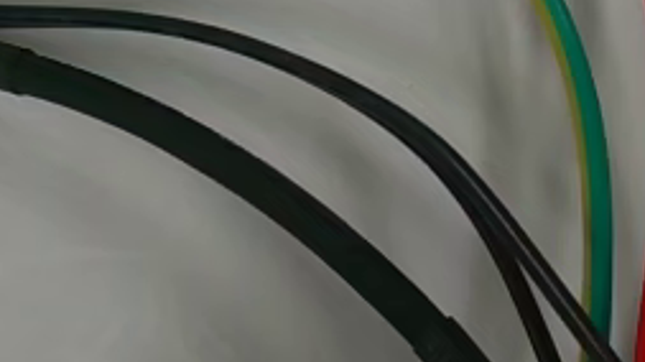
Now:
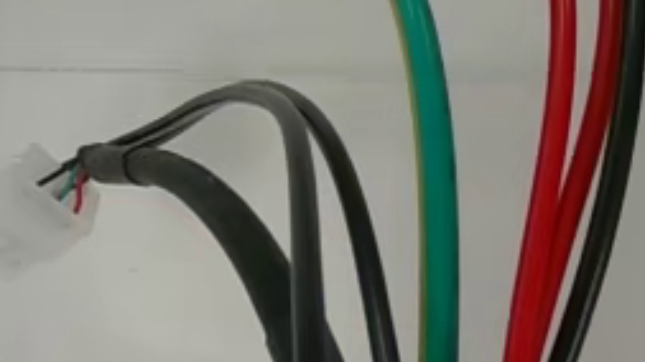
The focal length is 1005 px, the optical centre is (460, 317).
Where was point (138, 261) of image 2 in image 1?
out of view
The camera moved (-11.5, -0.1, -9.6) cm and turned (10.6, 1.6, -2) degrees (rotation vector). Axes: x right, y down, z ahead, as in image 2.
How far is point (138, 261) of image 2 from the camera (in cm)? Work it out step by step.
Same point in image 1: out of view, so can't triangulate
Depth: about 22.0 cm
